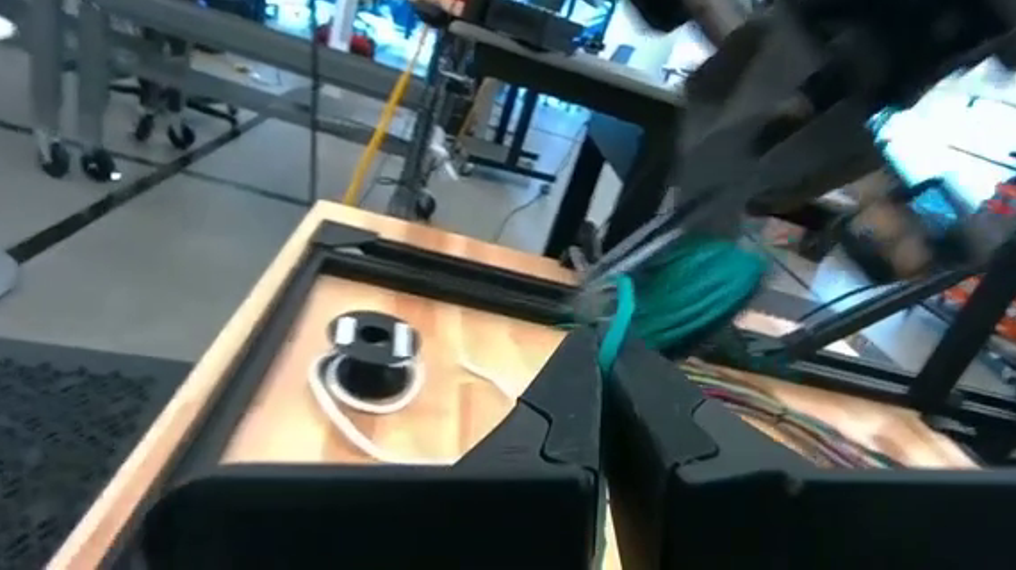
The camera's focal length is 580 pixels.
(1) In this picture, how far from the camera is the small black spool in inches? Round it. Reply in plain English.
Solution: 17 in or so.
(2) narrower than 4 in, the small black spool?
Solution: yes
